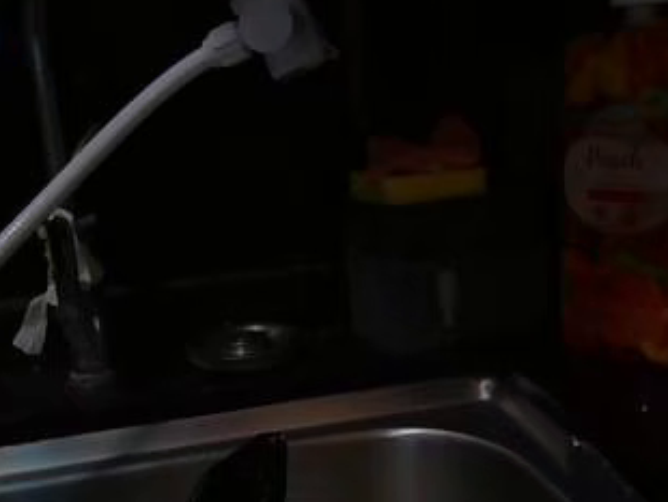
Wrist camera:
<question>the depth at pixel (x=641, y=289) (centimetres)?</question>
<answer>about 50.2 cm</answer>
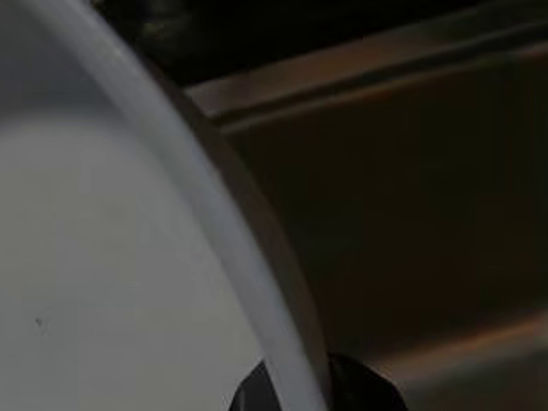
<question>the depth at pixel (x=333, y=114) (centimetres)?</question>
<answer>about 34.4 cm</answer>
